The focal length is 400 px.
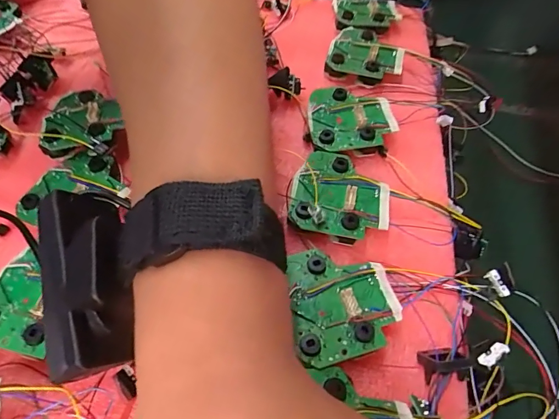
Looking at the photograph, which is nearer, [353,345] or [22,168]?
[353,345]

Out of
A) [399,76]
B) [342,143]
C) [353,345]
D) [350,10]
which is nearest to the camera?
[353,345]

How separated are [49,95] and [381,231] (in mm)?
239

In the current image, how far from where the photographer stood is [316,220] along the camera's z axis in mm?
204

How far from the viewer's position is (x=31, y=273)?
190mm

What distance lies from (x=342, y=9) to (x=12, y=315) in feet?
0.994

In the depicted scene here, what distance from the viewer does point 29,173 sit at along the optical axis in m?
0.245

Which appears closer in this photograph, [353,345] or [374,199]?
[353,345]

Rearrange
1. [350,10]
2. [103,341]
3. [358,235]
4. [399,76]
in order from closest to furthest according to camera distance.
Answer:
[103,341]
[358,235]
[399,76]
[350,10]

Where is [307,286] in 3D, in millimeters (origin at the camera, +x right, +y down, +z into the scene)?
(13, 37, 192)

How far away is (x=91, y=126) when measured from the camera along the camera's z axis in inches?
8.94

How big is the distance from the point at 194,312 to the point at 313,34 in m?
0.263

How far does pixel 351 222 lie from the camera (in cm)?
20.8

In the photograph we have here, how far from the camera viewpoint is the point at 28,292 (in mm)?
185

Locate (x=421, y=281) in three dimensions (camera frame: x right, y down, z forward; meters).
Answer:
(0.072, 0.037, 0.202)

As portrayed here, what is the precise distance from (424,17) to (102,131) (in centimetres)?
27.2

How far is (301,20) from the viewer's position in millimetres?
330

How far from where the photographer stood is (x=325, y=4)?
0.328m

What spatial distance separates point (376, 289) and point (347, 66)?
16.4 centimetres

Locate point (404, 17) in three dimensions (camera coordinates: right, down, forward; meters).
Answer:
(0.100, -0.154, 0.319)

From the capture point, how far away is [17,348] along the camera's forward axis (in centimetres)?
17.1

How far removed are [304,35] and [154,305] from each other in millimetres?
267

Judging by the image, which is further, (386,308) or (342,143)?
(342,143)
